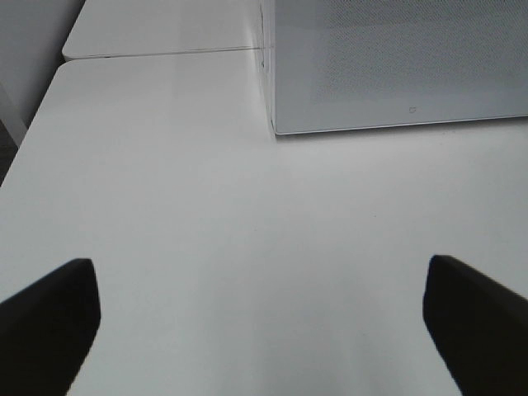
The forward distance from the fingertips along the approach axis to the microwave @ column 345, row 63 is 37.1 cm.
With respect to the fingers, the microwave is located on the right.
